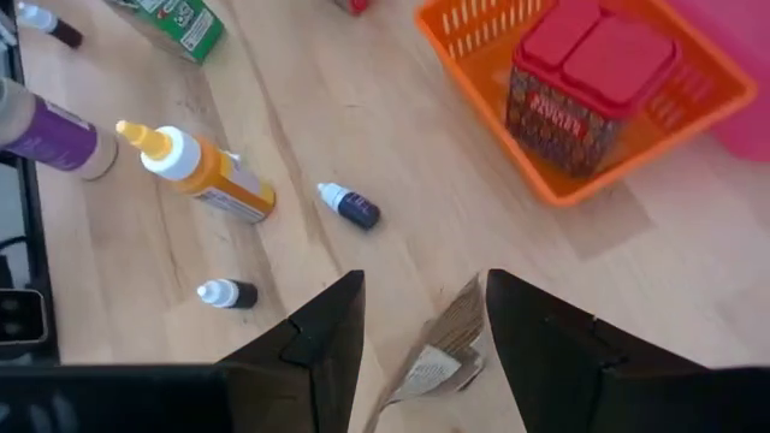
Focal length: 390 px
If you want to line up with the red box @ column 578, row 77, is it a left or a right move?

Right.

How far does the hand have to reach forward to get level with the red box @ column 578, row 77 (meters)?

0.093 m.

